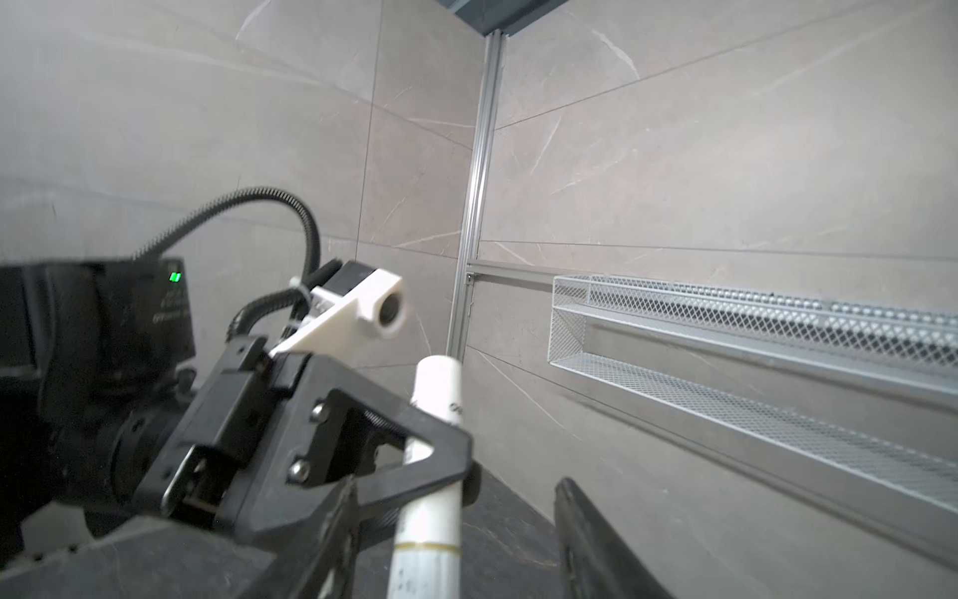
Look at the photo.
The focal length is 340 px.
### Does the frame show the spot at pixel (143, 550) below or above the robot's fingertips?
Below.

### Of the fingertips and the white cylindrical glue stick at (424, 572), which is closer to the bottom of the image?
The white cylindrical glue stick at (424, 572).

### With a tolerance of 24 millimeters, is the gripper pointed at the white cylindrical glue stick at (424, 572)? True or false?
False.

